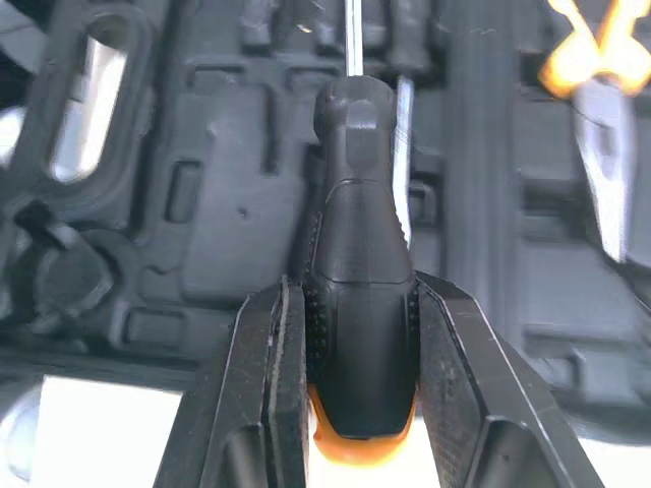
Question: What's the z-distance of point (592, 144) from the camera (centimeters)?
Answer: around 14.6 centimeters

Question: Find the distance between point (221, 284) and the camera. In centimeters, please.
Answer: around 15.4 centimeters

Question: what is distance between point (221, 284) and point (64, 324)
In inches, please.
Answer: around 2.7 inches

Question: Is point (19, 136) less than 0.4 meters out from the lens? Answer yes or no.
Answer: yes

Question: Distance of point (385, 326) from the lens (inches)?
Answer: around 3.1 inches

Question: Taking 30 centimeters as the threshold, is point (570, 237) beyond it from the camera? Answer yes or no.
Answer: no

